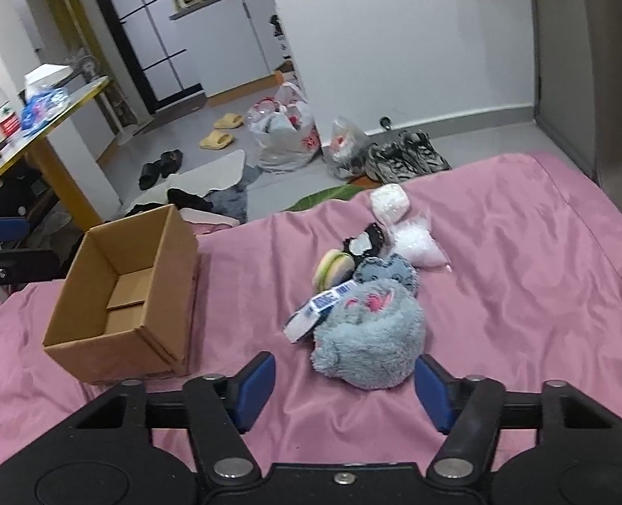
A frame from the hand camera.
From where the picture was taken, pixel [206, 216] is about 1.31 m away.
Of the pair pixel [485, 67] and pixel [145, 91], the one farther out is pixel [145, 91].
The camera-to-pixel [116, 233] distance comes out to 0.48 m.
